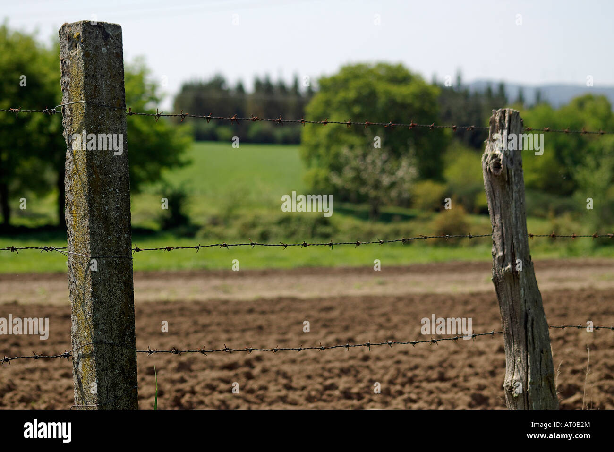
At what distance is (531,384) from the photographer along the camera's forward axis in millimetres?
6621

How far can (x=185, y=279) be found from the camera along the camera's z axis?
92.7ft

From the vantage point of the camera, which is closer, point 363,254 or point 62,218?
point 363,254

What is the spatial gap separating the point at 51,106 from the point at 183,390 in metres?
34.0

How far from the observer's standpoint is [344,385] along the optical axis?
11.6 metres

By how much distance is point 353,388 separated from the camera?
37.9ft

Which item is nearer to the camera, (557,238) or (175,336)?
(175,336)

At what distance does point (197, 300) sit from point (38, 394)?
37.3 ft

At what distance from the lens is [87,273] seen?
5.97 m

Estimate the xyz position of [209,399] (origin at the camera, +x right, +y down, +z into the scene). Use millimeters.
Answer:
(-1037, 1852, 10891)

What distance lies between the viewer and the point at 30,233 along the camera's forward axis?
43.9 metres

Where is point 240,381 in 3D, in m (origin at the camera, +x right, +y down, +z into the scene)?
(-0.79, 1.83, 11.98)

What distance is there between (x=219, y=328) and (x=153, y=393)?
597 cm

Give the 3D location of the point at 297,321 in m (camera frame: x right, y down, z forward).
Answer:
(-0.17, 1.71, 18.22)

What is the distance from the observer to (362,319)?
1820 cm

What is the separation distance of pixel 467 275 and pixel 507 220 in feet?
74.7

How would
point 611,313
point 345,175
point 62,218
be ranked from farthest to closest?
point 345,175 > point 62,218 > point 611,313

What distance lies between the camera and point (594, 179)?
39.0m

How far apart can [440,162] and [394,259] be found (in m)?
36.3

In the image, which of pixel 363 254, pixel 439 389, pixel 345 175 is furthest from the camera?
pixel 345 175

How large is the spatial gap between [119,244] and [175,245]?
3528 centimetres

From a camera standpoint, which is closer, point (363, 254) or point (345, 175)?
point (363, 254)

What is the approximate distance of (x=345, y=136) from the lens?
70187 millimetres
